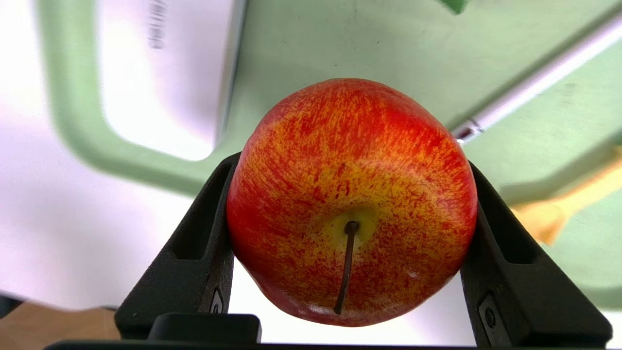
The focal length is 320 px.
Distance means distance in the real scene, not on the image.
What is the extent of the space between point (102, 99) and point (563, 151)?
26.5 centimetres

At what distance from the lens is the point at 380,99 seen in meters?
0.082

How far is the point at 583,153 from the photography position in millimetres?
165

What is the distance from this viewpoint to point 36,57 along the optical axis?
188mm

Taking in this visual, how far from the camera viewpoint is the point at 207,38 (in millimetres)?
137

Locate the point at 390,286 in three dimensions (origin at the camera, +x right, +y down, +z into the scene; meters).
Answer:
(0.021, 0.030, 0.087)

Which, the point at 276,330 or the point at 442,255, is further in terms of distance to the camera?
the point at 276,330

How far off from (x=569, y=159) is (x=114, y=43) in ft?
0.775

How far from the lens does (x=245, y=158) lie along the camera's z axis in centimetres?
8.5

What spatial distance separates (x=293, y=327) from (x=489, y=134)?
0.653ft

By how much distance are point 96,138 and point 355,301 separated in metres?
0.198

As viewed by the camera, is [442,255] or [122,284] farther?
[122,284]

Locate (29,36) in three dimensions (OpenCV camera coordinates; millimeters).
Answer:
(-166, -82, 183)

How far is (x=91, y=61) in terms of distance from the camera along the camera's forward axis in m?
0.182

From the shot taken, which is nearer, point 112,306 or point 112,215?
point 112,215

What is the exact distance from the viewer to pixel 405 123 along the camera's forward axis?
0.260 ft

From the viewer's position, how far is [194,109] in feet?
0.505
